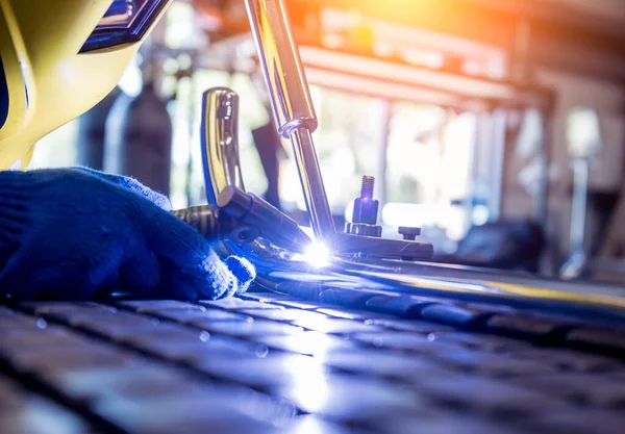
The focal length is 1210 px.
**Question:** Set the gripper width for the metal rod at (313, 184): how wide is it, in millimetres? Digits only.
**Answer:** 17

**Question:** Give the 3D distance separating the metal rod at (313, 184) and the welding torch at (245, 221). (in millimetres) Digits only.
**Answer:** 63

